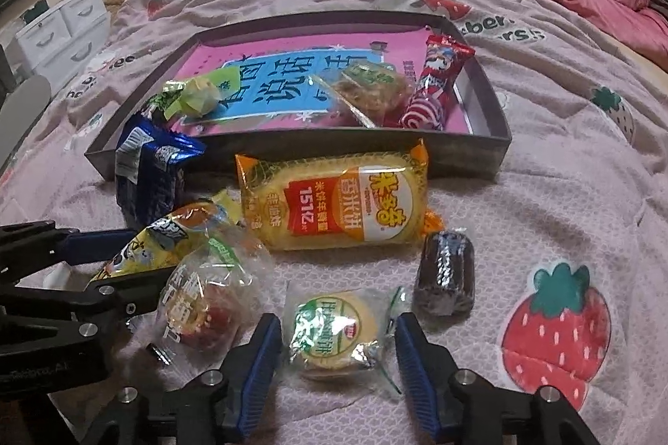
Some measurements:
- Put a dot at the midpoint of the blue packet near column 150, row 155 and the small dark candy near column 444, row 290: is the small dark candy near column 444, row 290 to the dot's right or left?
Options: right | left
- right
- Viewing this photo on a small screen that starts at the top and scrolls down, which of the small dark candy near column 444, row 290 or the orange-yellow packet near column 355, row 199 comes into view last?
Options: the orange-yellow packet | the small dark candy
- the small dark candy
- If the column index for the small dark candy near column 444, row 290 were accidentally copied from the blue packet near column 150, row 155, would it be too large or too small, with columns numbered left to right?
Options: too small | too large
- too small
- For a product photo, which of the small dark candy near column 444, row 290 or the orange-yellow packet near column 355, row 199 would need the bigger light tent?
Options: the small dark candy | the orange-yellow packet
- the orange-yellow packet
